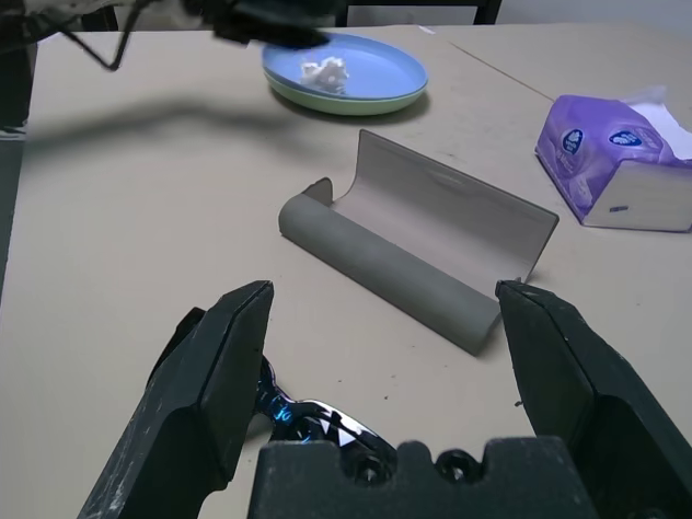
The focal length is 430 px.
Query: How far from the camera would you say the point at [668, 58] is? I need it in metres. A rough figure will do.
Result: 0.79 meters
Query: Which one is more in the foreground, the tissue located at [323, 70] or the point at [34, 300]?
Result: the point at [34, 300]
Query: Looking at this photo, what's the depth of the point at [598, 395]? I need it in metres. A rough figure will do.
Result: 0.08 meters
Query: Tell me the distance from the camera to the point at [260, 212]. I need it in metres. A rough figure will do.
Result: 0.31 meters
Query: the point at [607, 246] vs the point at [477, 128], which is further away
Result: the point at [477, 128]
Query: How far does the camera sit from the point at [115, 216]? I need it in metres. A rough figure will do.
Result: 0.29 meters
